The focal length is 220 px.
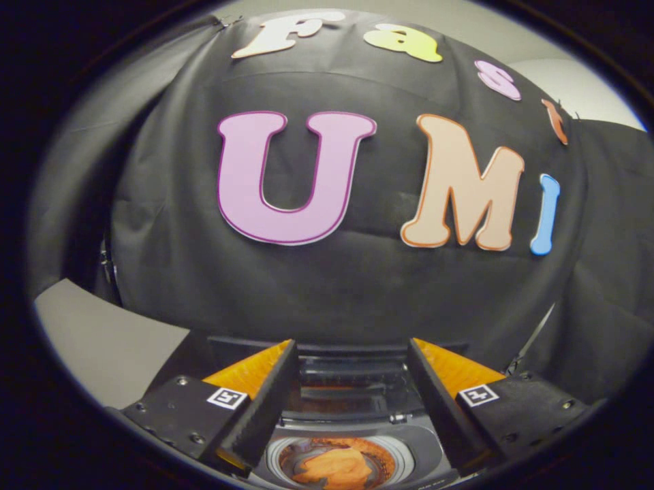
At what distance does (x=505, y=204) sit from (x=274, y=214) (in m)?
0.499

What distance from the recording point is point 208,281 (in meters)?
0.437

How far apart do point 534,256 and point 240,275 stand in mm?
769

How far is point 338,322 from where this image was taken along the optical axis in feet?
1.510

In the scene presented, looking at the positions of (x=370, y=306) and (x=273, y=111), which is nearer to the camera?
(x=273, y=111)

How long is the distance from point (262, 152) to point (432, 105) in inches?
13.91

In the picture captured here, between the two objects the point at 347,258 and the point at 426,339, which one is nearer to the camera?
the point at 347,258

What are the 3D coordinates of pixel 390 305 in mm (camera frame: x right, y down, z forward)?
(135, 149, 450)

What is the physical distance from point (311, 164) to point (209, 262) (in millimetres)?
300

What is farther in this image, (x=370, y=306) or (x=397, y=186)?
(x=370, y=306)

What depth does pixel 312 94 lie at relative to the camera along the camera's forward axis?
0.326 metres

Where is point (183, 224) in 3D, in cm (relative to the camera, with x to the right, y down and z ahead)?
(-29.7, -5.1, 38.9)

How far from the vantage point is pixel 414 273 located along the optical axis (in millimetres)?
429

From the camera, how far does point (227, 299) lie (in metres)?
0.450

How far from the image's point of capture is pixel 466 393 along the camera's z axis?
0.054 metres

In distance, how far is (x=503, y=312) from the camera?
18.94 inches

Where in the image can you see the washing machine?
[417, 442]

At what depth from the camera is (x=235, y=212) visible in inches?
15.29
